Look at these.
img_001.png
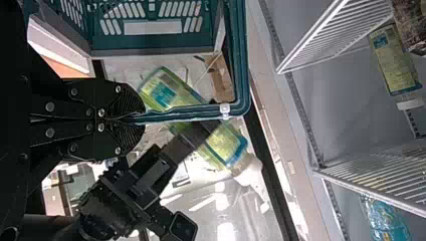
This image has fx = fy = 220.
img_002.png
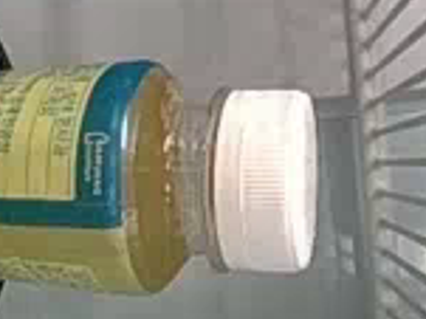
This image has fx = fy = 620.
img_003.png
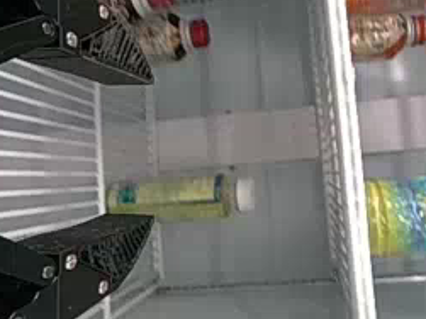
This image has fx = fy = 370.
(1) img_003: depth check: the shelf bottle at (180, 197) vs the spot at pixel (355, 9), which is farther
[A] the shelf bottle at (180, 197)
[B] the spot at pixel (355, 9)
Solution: [A]
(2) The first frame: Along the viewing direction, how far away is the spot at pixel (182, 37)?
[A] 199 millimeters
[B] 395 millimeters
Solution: [B]
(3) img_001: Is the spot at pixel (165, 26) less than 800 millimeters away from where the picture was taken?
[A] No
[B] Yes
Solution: [B]
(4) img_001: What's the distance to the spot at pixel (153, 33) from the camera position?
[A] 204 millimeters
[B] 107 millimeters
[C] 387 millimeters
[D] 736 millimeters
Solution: [C]
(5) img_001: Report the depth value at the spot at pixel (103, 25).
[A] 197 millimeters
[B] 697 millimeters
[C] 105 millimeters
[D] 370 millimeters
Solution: [D]
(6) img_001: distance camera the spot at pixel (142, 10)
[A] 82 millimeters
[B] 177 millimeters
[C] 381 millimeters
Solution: [C]
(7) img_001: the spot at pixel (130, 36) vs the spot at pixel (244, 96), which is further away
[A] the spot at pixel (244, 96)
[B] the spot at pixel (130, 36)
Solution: [B]
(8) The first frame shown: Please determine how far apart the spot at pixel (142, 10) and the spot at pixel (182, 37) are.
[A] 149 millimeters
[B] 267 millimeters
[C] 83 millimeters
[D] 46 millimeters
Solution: [C]
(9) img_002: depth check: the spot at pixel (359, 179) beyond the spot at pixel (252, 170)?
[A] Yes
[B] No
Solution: [A]
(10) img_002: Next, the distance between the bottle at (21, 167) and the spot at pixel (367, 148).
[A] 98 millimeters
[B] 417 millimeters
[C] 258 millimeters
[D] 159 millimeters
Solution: [C]
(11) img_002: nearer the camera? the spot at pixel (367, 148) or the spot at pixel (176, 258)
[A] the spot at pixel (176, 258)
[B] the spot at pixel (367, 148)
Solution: [A]
